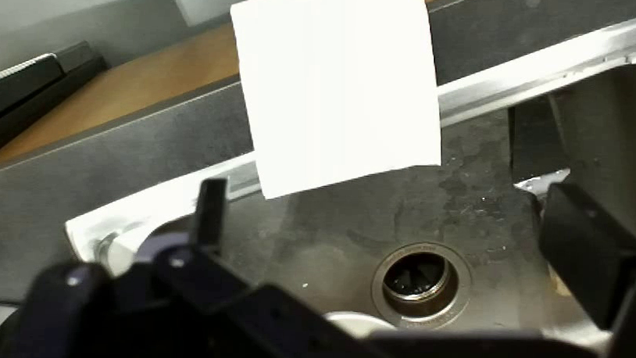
Check: the spot at pixel (531, 93) nearer than 890 millimeters to camera?

Yes

Is it the spot at pixel (344, 355) or the spot at pixel (545, 224) that's farther from the camera?

The spot at pixel (545, 224)

distance camera the spot at pixel (502, 65)

Approx. 436 millimeters

how far away is the spot at pixel (388, 274) from the camera in this shot

Approx. 676 millimeters

Looking at this photo, what's the depth of the spot at pixel (339, 210)?

Approx. 622 millimeters

how about the spot at pixel (20, 49), is it farther than 3000 millimeters from the camera

No

